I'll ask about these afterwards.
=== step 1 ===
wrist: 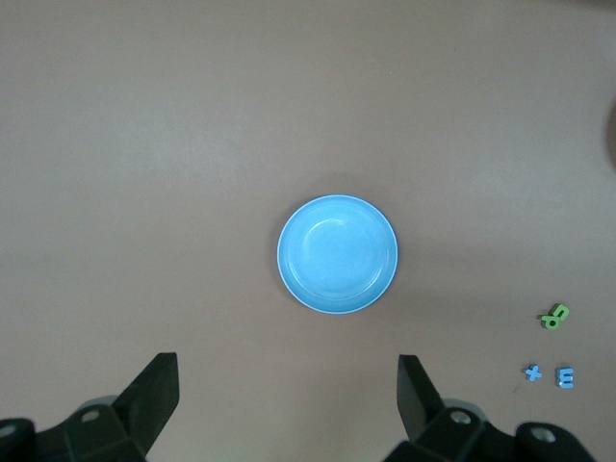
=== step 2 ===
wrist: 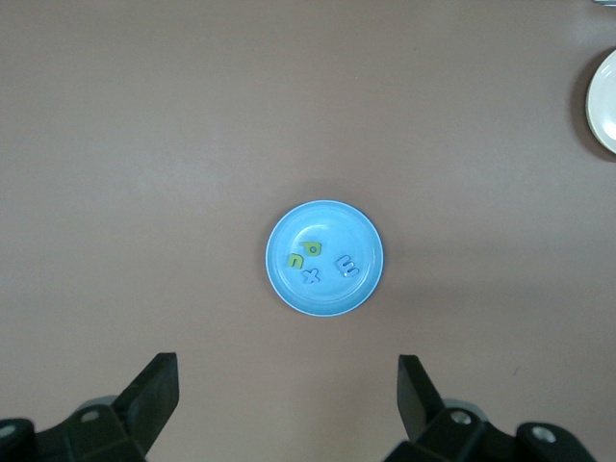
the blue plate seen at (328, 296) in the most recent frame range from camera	65.6 cm
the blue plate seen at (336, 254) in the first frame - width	20.0 cm
